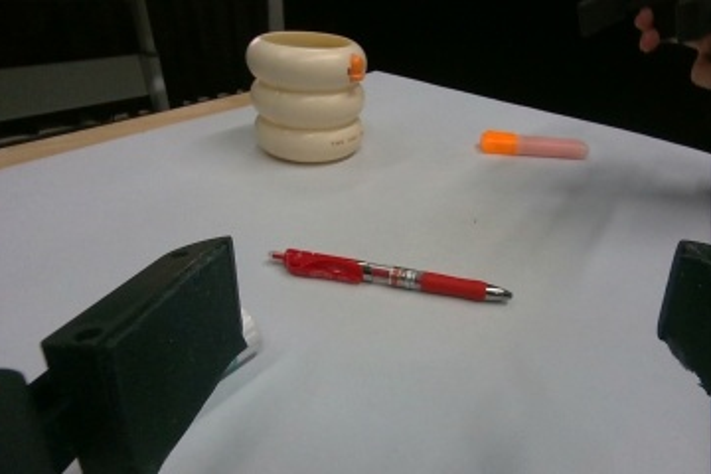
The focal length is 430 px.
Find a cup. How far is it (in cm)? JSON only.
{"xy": [309, 64], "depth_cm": 34.4}
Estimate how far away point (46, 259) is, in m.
0.255
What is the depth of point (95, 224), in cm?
28.9
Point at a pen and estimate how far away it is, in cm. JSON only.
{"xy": [309, 263], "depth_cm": 26.2}
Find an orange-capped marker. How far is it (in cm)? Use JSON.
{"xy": [500, 143], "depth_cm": 45.3}
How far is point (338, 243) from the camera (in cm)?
29.5
